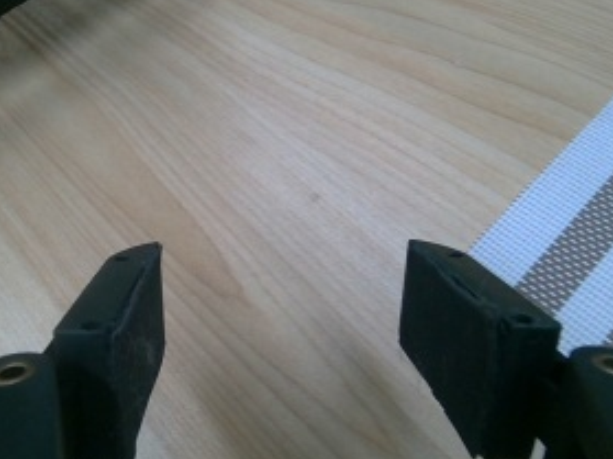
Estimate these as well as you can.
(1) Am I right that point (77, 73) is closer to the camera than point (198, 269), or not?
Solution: no
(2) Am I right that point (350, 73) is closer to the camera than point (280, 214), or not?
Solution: no
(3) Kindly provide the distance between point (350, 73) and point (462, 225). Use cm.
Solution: roughly 6.7 cm
